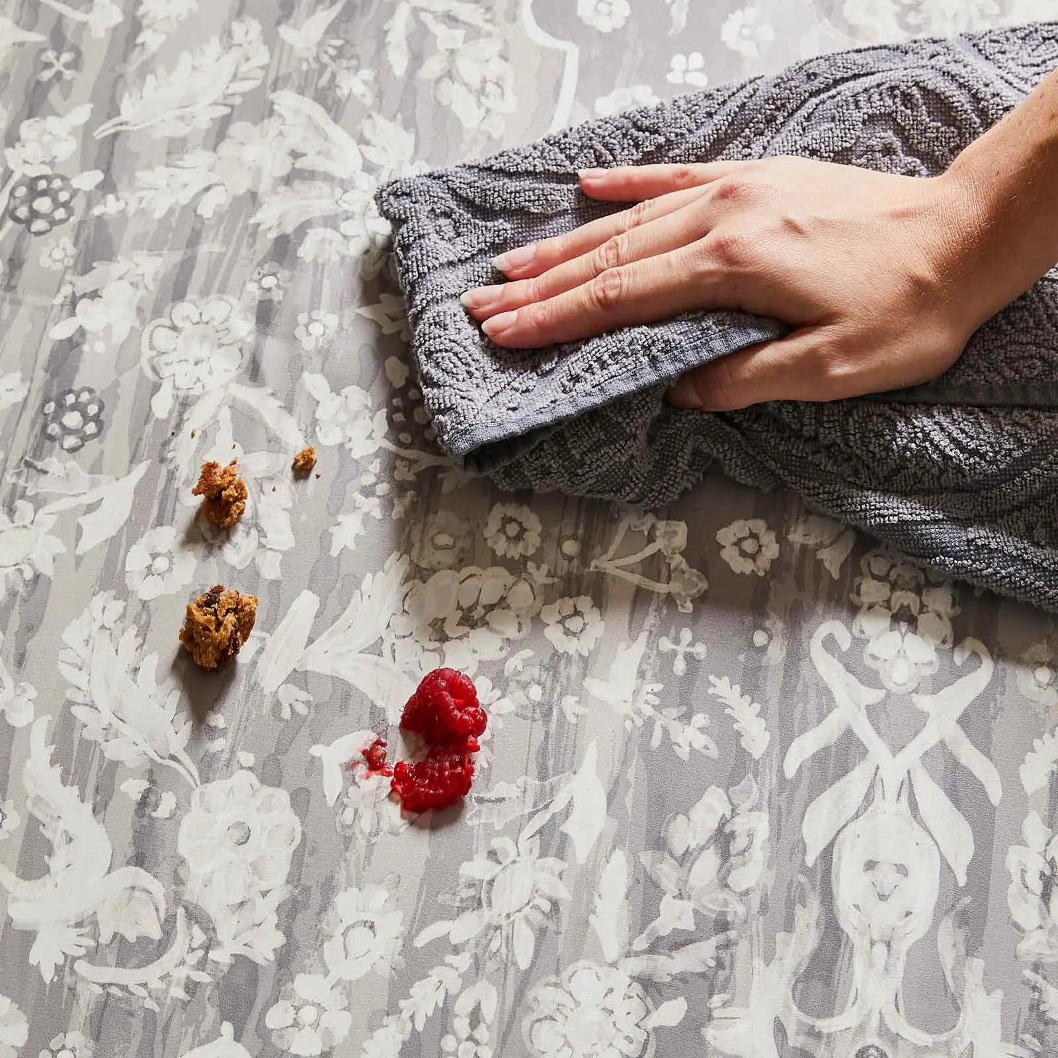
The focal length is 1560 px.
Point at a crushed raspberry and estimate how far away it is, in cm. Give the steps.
Position in the image: (442, 738)
Edge pixels: (410, 812), (461, 673)
Apparent size = sqrt((461 - 410)**2 + (812 - 673)**2) = 148 px
Physical size ~ 4.7 cm
Depth = focal length * physical size / apparent size = 1560 * 4.7 / 148 = 49.5 cm
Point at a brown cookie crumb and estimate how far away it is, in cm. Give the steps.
Position in the image: (218, 625)
Edge pixels: (195, 662), (241, 595)
Apparent size = sqrt((241 - 195)**2 + (662 - 595)**2) = 81 px
Physical size ~ 2.6 cm
Depth = focal length * physical size / apparent size = 1560 * 2.6 / 81 = 50.1 cm
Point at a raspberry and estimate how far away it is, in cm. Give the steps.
Position in the image: (444, 709)
Edge pixels: (405, 706), (484, 713)
Apparent size = sqrt((484 - 405)**2 + (713 - 706)**2) = 79 px
Physical size ~ 2.5 cm
Depth = focal length * physical size / apparent size = 1560 * 2.5 / 79 = 49.4 cm
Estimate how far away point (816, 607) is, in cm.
51.0
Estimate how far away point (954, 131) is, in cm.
52.2
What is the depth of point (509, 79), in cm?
58.3
